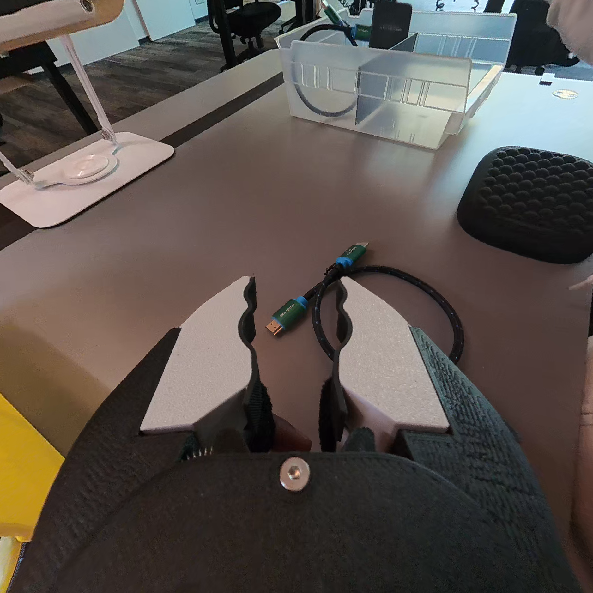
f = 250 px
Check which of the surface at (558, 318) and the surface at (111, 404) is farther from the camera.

the surface at (558, 318)

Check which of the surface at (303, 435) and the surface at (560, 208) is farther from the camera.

the surface at (560, 208)

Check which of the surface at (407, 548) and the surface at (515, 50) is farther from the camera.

the surface at (515, 50)

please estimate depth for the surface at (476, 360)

about 19.6 cm

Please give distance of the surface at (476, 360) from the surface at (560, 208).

about 19.3 cm

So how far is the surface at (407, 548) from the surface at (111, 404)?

about 7.2 cm

